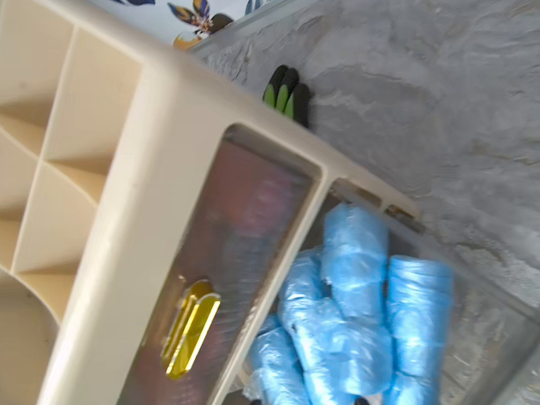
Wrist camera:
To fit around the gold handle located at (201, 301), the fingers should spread 16 mm.
